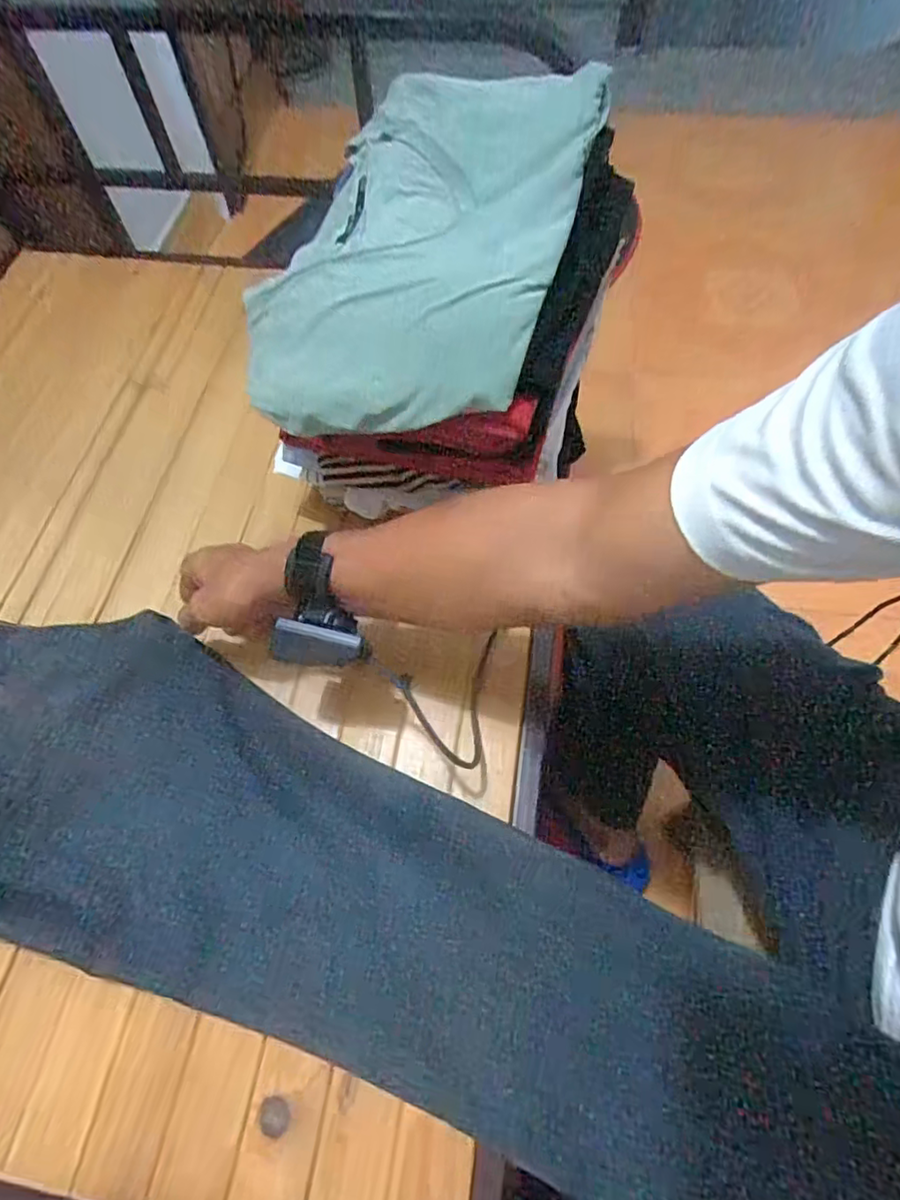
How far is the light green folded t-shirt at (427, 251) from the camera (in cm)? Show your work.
Edge pixels: (252, 404), (610, 71)
Physical span ≈ 37.6 cm
Apparent span = √((610 − 252)² + (404 − 71)²) = 489 px
Focal length ≈ 610 px
Distance = focal length × physical span / apparent span = 610 × 37.6 / 489 = 46.9 cm
